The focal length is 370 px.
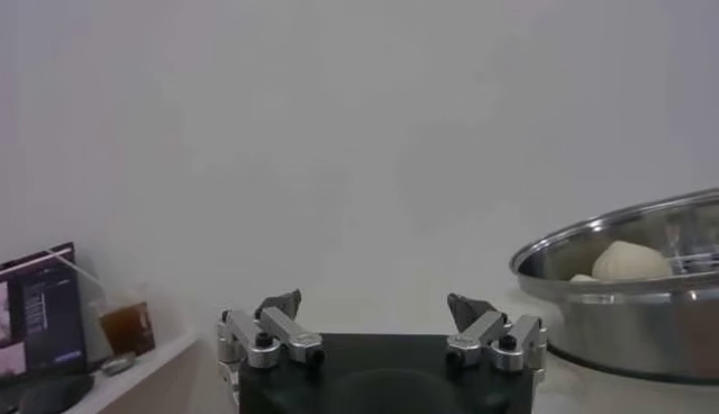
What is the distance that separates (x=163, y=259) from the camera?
73.8 centimetres

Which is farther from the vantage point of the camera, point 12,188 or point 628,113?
point 12,188

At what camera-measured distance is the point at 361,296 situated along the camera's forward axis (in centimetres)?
71.5

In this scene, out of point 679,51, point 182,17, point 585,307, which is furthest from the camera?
point 182,17

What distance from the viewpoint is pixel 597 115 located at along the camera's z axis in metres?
0.653

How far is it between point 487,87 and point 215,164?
536 mm

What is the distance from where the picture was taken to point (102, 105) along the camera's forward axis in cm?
73.6

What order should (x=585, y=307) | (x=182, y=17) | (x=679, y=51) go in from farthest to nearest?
1. (x=182, y=17)
2. (x=679, y=51)
3. (x=585, y=307)

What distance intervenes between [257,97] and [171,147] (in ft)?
0.660

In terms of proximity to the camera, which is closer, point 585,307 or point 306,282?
point 585,307

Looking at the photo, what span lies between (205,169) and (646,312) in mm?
707

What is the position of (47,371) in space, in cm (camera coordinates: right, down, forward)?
(-59.9, 31.1, 69.9)

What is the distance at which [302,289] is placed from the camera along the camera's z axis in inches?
28.44

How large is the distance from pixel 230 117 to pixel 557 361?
658mm

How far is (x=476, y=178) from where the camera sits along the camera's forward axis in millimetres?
683

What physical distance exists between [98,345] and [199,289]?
0.742 ft

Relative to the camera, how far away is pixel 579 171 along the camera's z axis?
2.171 feet

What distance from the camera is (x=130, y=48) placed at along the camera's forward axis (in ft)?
2.386

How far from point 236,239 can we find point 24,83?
54.2 centimetres

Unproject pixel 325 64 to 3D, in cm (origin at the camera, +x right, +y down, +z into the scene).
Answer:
(-6.8, -27.0, 69.6)

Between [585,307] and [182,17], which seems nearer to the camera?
[585,307]

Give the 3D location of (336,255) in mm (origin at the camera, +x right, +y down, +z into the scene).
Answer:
(-48, 91, 714)

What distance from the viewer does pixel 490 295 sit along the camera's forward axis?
698 mm
